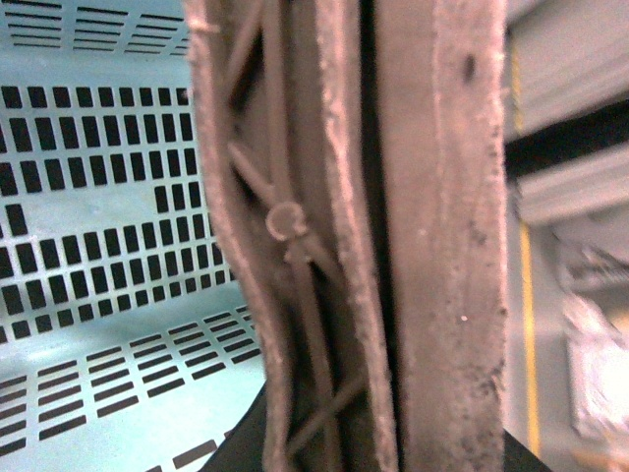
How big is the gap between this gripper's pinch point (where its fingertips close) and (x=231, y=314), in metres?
0.238

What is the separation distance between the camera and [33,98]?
23.8 cm

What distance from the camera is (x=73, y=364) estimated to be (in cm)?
27.1

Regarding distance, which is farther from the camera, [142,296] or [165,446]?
[142,296]

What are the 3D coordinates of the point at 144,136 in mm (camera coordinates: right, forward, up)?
(-123, 283, 76)

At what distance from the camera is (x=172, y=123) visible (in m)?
0.292

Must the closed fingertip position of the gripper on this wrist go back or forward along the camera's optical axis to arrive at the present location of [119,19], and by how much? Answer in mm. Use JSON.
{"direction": "forward", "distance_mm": 108}

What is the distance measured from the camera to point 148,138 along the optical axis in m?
0.285

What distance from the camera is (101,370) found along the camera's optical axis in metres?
0.265

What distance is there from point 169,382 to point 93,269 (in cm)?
9.9

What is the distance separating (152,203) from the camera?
29.5 cm

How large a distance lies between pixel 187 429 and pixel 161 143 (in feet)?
0.646

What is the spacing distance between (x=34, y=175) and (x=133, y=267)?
0.089m

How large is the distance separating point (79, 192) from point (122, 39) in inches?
4.06

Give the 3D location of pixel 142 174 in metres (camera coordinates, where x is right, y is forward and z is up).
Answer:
(-0.126, 0.286, 0.048)

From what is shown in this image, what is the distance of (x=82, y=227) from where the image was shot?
27.0 cm

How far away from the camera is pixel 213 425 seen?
0.753ft

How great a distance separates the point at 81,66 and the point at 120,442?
22.9cm

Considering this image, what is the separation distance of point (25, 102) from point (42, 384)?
179 mm

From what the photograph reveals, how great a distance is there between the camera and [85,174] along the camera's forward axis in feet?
0.868

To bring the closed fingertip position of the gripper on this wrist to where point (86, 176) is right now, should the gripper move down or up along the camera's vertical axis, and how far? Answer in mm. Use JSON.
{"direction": "up", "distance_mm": 65}

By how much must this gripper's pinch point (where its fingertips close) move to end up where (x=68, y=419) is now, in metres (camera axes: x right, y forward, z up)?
(-0.153, 0.126, -0.084)

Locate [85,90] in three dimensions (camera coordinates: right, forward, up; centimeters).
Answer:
(-14.8, 25.3, 9.7)
